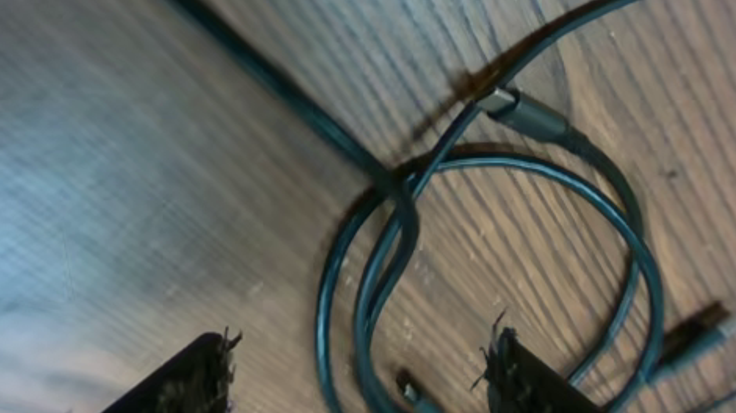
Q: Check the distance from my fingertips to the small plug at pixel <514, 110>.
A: Around 8.5 cm.
